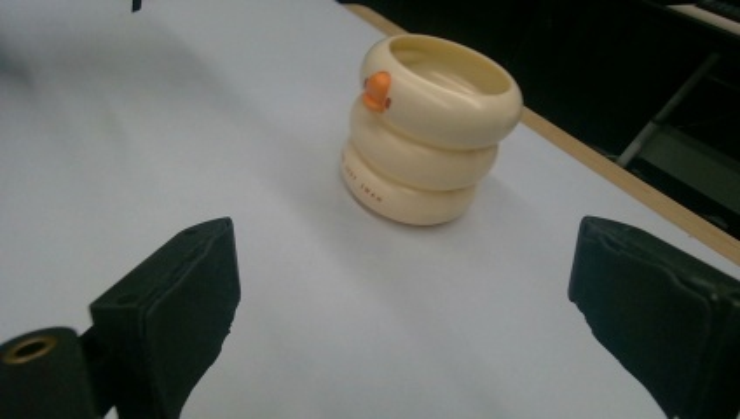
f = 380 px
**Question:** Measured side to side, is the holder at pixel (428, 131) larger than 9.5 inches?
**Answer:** no

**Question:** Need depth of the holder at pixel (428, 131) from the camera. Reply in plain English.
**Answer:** Its depth is about 8.3 inches.

